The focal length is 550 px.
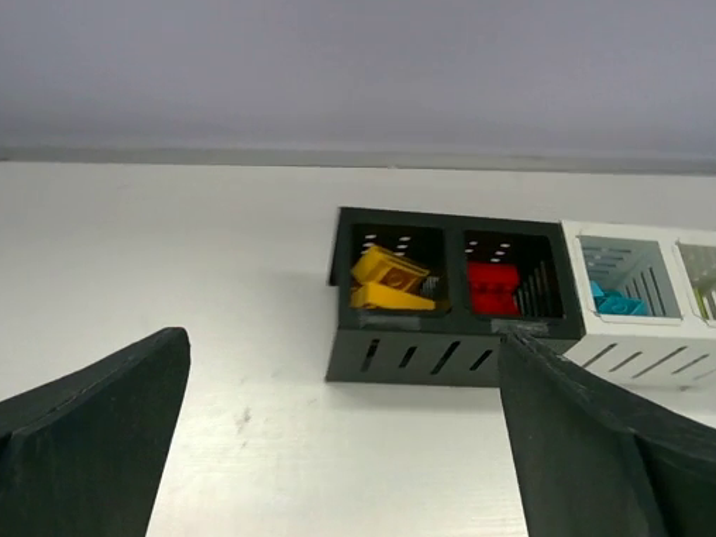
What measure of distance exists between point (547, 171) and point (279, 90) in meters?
0.339

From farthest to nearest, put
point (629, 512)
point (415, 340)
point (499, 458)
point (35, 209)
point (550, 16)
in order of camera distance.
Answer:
1. point (35, 209)
2. point (550, 16)
3. point (499, 458)
4. point (415, 340)
5. point (629, 512)

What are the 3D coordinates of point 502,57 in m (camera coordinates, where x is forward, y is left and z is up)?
(0.560, -0.147, 0.215)

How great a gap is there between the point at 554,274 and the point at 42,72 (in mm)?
512

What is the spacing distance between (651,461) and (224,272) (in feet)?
1.688

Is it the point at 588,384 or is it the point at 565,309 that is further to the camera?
the point at 565,309

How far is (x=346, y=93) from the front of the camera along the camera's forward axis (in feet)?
1.924

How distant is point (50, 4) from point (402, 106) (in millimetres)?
346

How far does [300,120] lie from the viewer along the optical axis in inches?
24.16

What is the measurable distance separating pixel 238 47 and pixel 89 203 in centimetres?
22.7

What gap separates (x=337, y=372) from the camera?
18.99 inches

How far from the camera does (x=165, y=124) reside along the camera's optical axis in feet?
1.978

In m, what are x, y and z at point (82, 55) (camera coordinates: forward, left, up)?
(0.521, 0.261, 0.202)

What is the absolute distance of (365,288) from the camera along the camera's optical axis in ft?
1.466

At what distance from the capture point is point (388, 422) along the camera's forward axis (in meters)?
0.498

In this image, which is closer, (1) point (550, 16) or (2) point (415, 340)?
(2) point (415, 340)

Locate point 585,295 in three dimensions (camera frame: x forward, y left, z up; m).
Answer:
(0.435, -0.180, -0.021)

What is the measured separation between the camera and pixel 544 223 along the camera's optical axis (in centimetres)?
46.7

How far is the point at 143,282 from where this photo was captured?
1.766 feet

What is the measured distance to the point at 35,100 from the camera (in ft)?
1.843

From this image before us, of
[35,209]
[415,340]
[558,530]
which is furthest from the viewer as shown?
[35,209]

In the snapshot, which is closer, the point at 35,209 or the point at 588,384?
the point at 588,384

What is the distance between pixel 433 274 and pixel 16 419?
15.96 inches
